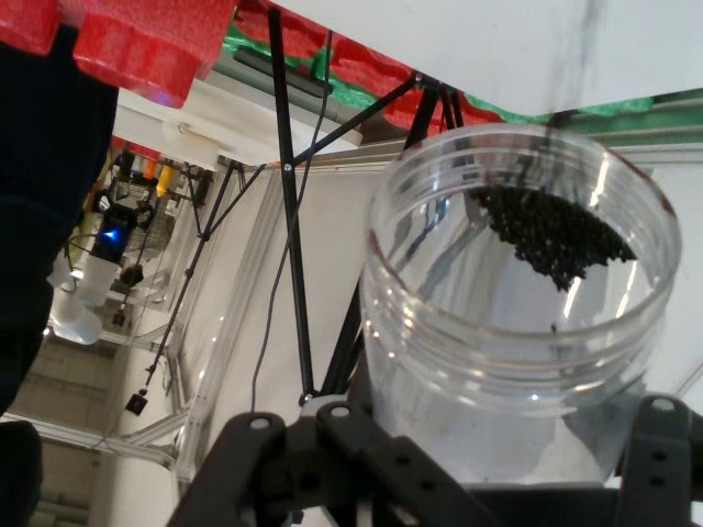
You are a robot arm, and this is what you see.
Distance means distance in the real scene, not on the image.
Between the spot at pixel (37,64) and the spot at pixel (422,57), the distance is 49 cm.
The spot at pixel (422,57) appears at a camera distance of 64 cm.
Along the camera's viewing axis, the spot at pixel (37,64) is 82 cm out.
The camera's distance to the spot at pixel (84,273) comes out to 163 cm.
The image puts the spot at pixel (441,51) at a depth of 61 cm.
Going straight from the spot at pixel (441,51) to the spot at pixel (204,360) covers 273 cm.
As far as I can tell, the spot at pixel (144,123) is 207 cm from the camera.
